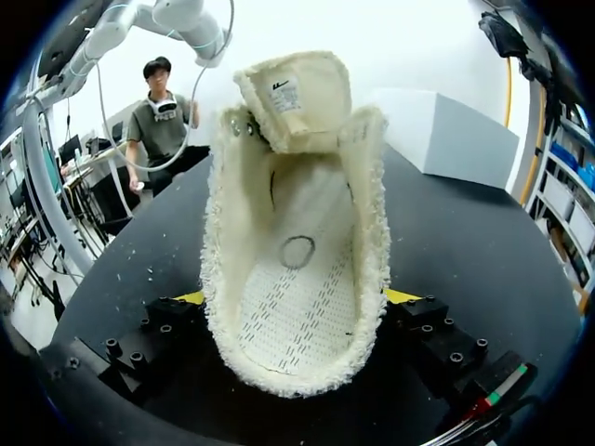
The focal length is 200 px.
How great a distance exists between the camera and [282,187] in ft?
0.66

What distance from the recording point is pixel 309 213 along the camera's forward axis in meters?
0.17

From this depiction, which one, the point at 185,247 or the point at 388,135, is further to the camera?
the point at 388,135

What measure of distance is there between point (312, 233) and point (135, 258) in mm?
162

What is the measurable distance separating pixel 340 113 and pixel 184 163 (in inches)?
52.89

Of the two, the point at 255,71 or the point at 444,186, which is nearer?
the point at 255,71

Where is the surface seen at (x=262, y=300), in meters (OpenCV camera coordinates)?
(-0.020, 0.043, 0.099)

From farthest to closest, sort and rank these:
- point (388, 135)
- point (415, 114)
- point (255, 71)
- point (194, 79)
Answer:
point (194, 79) > point (388, 135) > point (415, 114) > point (255, 71)

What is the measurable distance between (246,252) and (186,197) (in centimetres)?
15.5

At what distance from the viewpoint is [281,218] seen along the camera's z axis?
0.525 feet

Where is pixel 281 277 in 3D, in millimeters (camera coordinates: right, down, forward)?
(-10, 33, 113)

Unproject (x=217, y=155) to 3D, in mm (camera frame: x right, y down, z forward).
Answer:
(-41, -33, 89)

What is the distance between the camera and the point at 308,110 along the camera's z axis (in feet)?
0.48

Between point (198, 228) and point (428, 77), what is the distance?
5.431ft

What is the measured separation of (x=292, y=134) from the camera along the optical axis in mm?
161

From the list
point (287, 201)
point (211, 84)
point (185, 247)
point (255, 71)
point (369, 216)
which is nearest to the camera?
point (369, 216)

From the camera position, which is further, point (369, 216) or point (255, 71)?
point (255, 71)

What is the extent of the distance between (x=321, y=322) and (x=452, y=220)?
0.627 ft

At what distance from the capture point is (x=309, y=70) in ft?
0.39

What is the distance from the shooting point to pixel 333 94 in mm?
128

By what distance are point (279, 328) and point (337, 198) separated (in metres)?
0.13

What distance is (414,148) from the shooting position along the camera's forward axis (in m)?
0.30

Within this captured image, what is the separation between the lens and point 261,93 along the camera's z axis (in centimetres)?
12.7
